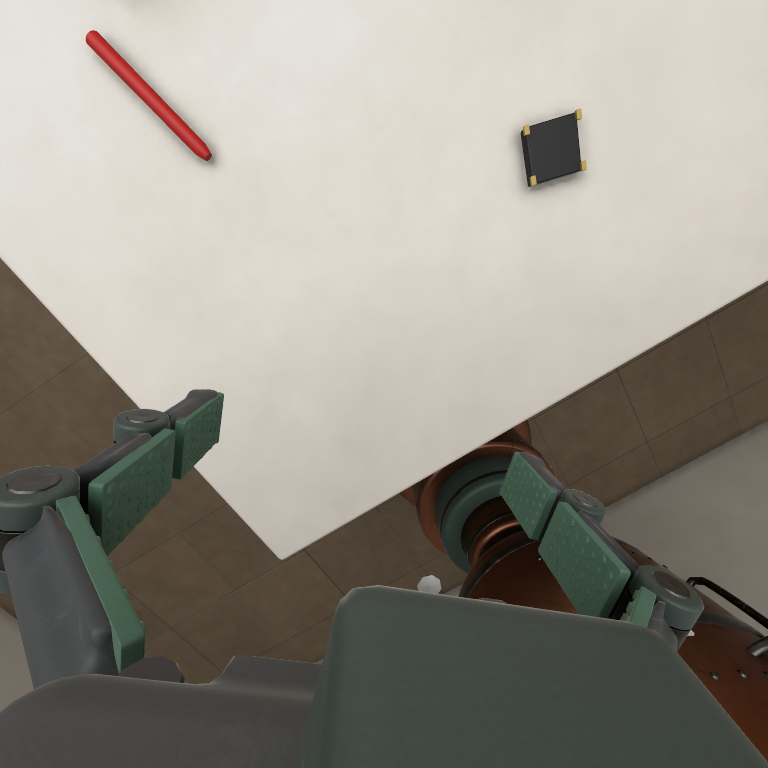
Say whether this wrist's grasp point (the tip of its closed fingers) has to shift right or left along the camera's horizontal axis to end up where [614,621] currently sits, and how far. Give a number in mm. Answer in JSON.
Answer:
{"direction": "right", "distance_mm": 28}

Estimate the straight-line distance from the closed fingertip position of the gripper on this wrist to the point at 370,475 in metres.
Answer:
0.377

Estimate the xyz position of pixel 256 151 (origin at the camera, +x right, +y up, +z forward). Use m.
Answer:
(-0.143, 0.261, 0.398)

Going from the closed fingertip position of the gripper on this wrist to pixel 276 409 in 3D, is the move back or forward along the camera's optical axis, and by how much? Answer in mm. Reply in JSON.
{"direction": "forward", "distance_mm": 320}

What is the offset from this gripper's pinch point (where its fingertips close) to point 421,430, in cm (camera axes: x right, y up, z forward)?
(6.1, -3.8, 34.5)

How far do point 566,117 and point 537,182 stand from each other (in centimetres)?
7.0

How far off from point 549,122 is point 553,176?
0.055 m

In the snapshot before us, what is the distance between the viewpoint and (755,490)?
127.8 centimetres

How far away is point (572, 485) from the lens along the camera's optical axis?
4.903 feet

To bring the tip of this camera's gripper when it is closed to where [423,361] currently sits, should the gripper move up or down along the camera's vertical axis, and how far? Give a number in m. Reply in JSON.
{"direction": "up", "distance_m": 0.060}

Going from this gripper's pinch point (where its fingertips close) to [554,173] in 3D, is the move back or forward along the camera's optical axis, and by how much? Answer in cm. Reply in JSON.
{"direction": "forward", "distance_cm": 24.4}

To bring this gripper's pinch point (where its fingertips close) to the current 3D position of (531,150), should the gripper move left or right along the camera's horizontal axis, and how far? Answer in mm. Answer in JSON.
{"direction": "right", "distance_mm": 174}

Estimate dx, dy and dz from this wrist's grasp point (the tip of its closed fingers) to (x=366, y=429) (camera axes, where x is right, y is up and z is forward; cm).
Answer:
(-1.9, -3.5, 33.9)

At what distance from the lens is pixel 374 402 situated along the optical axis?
1.631ft

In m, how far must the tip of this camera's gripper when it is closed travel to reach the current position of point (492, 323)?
0.359

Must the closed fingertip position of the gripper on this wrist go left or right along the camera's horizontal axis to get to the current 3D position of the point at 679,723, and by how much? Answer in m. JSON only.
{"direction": "right", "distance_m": 0.027}

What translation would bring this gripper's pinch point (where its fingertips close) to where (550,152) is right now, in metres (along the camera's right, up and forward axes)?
(0.197, 0.295, 0.237)

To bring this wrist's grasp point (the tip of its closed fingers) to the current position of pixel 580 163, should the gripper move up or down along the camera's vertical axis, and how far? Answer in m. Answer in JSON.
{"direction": "up", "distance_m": 0.284}

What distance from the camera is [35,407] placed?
1.239m

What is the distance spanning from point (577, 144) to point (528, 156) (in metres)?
0.057
